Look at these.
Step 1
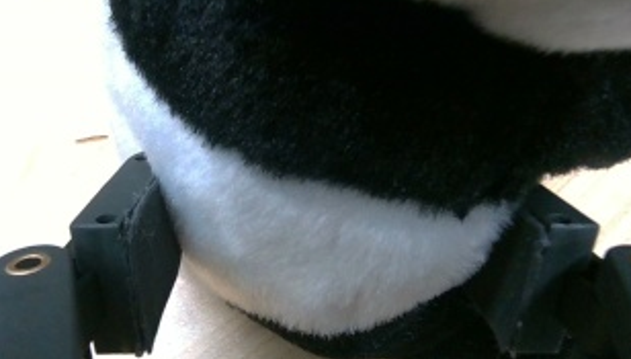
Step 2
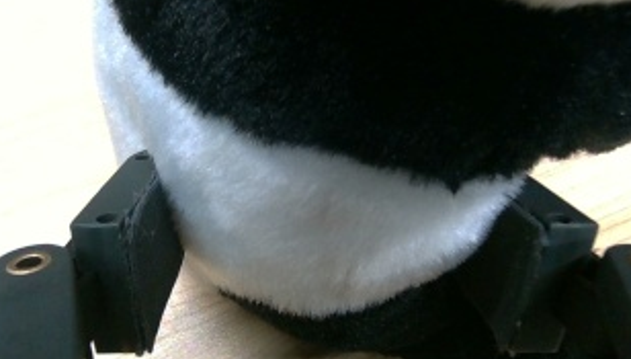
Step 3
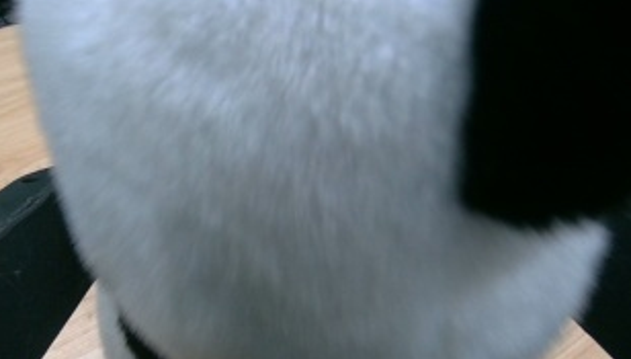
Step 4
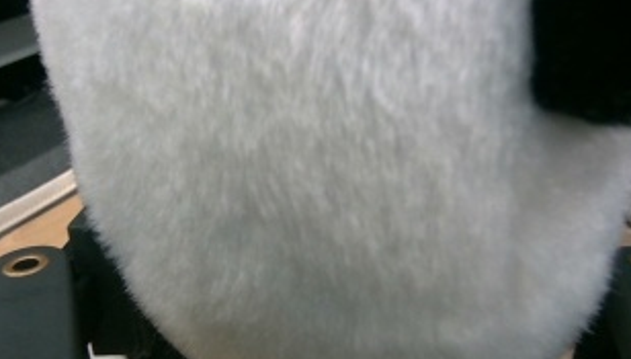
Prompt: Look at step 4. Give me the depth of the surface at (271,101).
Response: 4.8 cm

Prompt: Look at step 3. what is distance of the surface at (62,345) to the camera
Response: 19.8 cm

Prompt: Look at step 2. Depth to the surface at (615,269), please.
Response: 7.0 cm

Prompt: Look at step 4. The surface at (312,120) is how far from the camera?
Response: 4.8 cm

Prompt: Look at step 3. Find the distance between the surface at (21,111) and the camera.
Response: 30.7 cm

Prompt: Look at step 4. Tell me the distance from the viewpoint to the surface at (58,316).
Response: 6.2 cm

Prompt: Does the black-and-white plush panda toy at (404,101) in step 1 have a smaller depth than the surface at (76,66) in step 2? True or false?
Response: True

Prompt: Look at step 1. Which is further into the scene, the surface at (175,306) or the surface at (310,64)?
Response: The surface at (175,306)

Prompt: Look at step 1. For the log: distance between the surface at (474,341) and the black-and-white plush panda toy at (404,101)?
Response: 6.2 cm

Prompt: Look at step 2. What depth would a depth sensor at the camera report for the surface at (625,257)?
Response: 7.3 cm

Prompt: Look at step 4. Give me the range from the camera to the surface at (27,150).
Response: 165.8 cm

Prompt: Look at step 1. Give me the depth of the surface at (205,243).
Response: 8.8 cm

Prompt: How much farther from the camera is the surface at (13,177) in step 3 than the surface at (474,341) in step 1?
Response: 16.2 cm

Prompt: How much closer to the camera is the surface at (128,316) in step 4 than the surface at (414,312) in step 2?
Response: 2.4 cm

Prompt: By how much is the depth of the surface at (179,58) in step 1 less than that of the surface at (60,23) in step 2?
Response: 13.1 cm

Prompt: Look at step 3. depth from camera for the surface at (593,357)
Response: 21.1 cm

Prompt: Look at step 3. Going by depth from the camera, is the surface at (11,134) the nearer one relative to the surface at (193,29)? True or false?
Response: False

